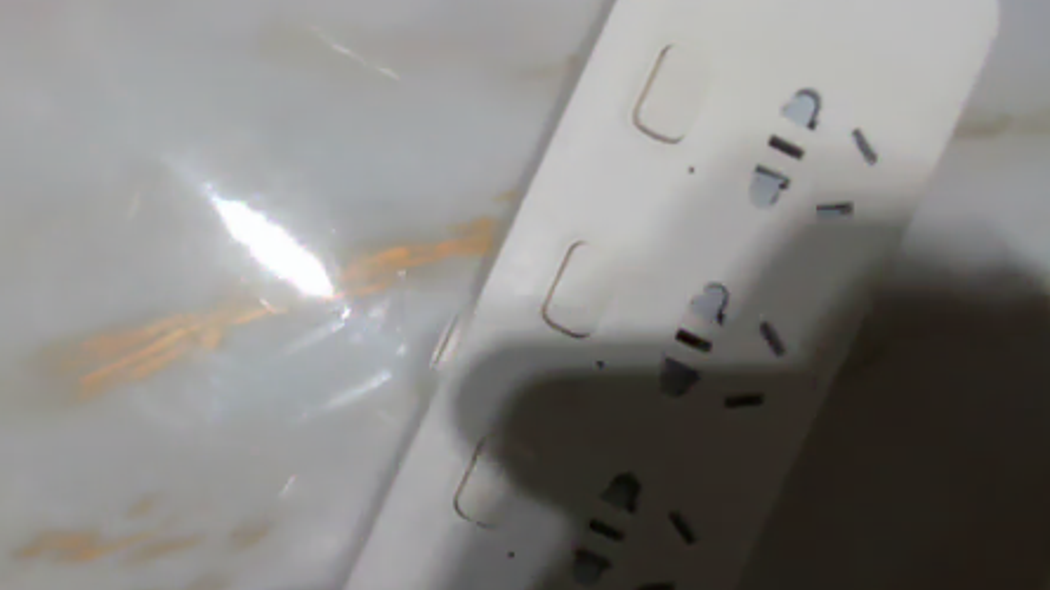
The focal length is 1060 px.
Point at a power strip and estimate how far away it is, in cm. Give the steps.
Location: (640, 359)
Endpoints: (509, 234), (827, 384)
Size in pixels = sqrt((827 - 509)^2 + (384 - 234)^2) = 352 px
Real size: about 7.1 cm
Distance = focal length * real size / size in pixels = 1060 * 7.1 / 352 = 21.4 cm
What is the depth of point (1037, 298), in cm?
24.8
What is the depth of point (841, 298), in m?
0.21
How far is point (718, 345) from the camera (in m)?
0.21
